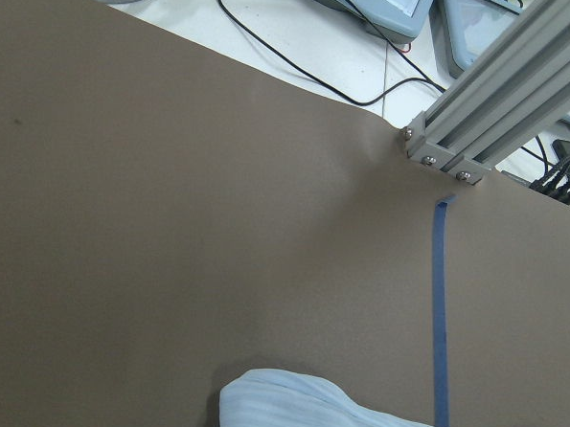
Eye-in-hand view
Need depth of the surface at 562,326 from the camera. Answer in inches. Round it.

13 inches

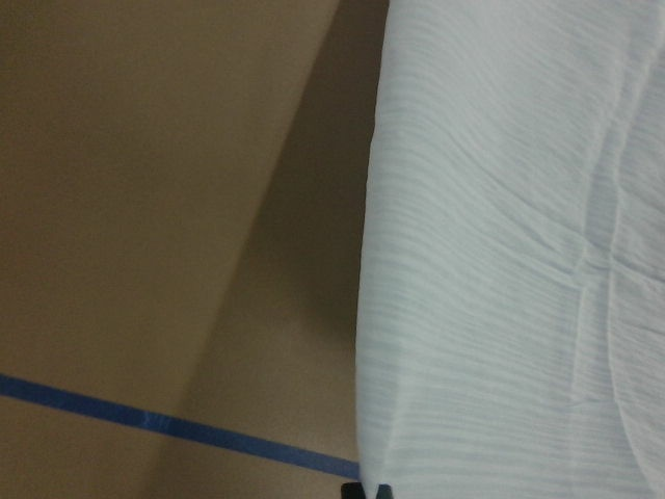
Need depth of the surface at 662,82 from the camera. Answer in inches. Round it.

12 inches

